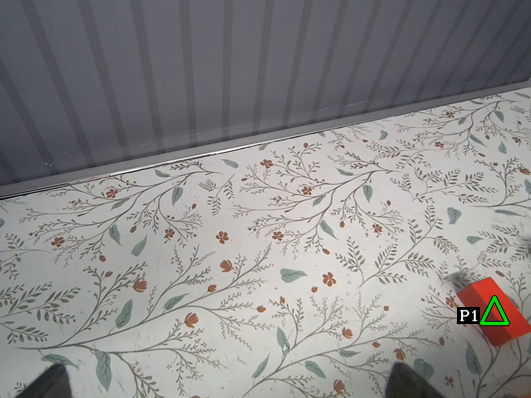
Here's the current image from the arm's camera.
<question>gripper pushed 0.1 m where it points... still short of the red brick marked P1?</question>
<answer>yes</answer>
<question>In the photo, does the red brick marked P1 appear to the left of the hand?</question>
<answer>no</answer>
